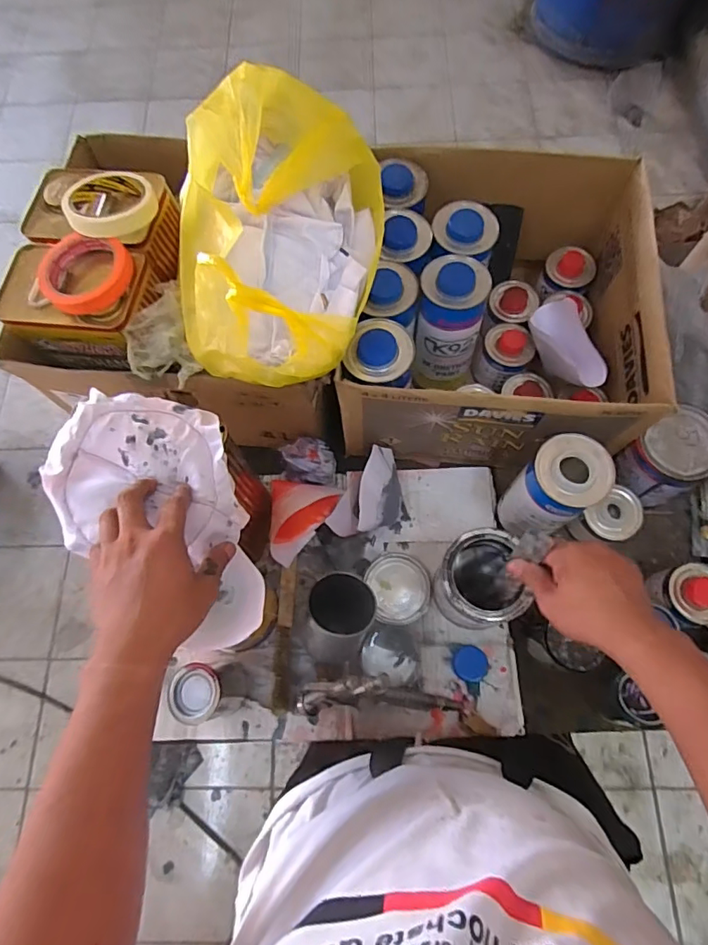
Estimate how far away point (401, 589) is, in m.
0.690
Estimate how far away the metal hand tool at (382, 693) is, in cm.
61.4
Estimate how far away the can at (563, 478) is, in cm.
62.3
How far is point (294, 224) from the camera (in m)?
0.466
